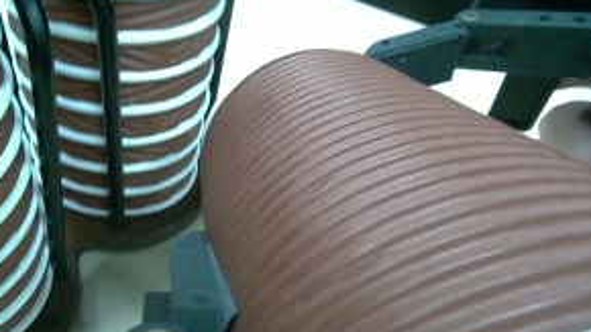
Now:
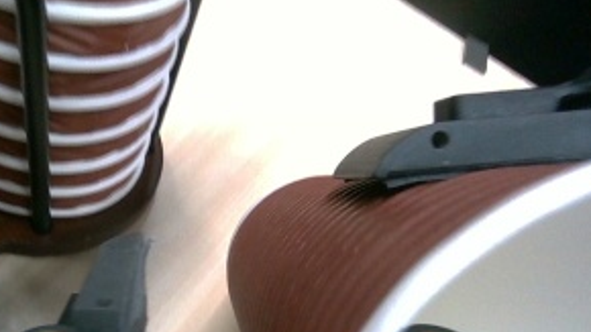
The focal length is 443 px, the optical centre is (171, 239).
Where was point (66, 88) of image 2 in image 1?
[133, 98]
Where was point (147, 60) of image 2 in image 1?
[192, 70]
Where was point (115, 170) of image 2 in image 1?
[175, 170]
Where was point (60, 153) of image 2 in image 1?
[131, 155]
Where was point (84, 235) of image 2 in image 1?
[154, 229]
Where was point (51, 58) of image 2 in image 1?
[121, 74]
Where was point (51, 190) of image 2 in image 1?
[126, 190]
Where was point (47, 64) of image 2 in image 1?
[119, 80]
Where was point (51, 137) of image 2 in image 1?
[124, 141]
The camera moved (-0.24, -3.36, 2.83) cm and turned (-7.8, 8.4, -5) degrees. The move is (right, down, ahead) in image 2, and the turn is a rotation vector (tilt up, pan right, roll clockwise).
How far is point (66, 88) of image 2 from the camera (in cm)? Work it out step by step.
Same point in image 1: (133, 98)
Lens distortion: small
With the camera's turn undone = (133, 98) rotated by (7.8, -8.4, 5) degrees = (79, 18)
Parallax in y = 18 - 88 = -70 px
Pixels from centre = 18 - 239 = -221 px
Depth = (focal length * move down - pixels from centre * move ahead) / parallax = (443 * (-3.36) - (-221) * 2.83) / (-70) = (-1488.48 - (-625.43)) / (-70) = -863.05 / (-70) = 12.3 cm
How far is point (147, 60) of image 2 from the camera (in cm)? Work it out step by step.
Same point in image 1: (192, 70)
Lens distortion: small
With the camera's turn undone = (192, 70) rotated by (7.8, -8.4, 5) degrees = (145, -4)
Parallax in y = -4 - 60 = -64 px
Pixels from centre = -4 - 239 = -243 px
Depth = (focal length * move down - pixels from centre * move ahead) / parallax = (443 * (-3.36) - (-243) * 2.83) / (-64) = (-1488.48 - (-687.69)) / (-64) = -800.79 / (-64) = 12.5 cm
